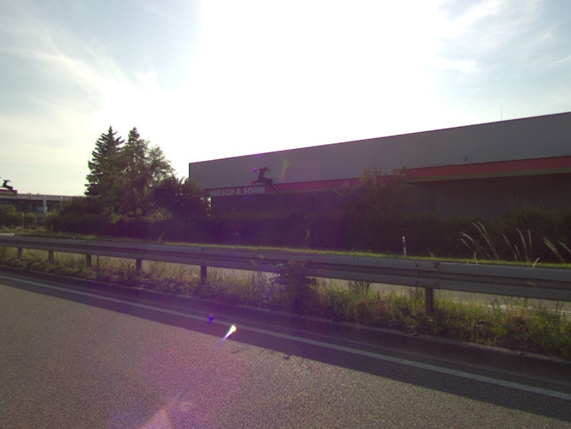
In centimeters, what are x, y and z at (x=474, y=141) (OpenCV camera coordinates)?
(1450, -551, 3642)

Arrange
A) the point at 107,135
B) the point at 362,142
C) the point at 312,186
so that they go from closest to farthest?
1. the point at 362,142
2. the point at 312,186
3. the point at 107,135

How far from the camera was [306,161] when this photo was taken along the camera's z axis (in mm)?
45416

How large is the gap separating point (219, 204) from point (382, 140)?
68.6 feet

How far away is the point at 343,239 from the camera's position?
104 ft

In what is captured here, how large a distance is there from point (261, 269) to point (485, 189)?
33.2 meters

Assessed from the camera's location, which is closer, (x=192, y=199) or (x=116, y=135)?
(x=192, y=199)

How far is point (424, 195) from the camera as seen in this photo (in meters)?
38.8

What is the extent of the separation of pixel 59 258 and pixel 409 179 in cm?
2564

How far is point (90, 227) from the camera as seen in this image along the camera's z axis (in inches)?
2089

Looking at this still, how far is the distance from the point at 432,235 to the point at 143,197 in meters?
32.9

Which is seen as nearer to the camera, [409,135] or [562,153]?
[562,153]

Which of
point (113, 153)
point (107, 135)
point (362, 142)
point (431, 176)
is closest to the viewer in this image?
point (431, 176)

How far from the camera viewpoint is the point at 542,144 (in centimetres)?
3390

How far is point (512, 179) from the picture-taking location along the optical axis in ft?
109

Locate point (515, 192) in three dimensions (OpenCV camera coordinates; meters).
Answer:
(16.77, -1.57, 34.99)

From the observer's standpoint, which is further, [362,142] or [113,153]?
[113,153]

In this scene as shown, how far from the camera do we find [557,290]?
474cm

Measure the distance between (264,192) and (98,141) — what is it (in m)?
33.2

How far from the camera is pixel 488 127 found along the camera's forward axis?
3587cm

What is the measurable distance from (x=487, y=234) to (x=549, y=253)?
2912 millimetres

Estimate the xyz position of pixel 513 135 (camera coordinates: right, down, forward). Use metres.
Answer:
(16.67, -5.70, 34.94)

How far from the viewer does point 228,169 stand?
51754 millimetres
